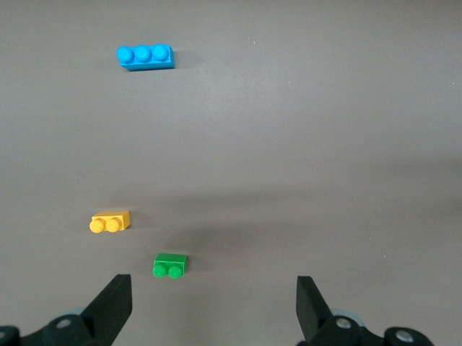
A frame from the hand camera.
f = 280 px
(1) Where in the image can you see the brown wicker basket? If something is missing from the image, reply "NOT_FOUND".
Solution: NOT_FOUND
(2) is the green brick over 0.1 metres wide
If something is missing from the image, reply "NOT_FOUND".
Solution: No.
